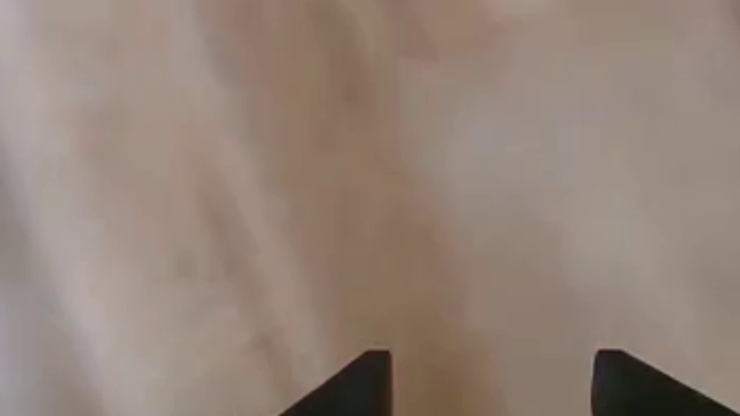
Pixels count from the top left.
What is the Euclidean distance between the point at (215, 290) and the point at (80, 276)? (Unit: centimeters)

3.5 cm

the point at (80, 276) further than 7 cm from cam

yes

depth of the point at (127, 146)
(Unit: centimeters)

16.7 cm

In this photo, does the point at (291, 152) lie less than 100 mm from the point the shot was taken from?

no

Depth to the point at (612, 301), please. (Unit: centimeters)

14.6 cm

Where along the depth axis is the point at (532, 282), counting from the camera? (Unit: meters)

0.149 m

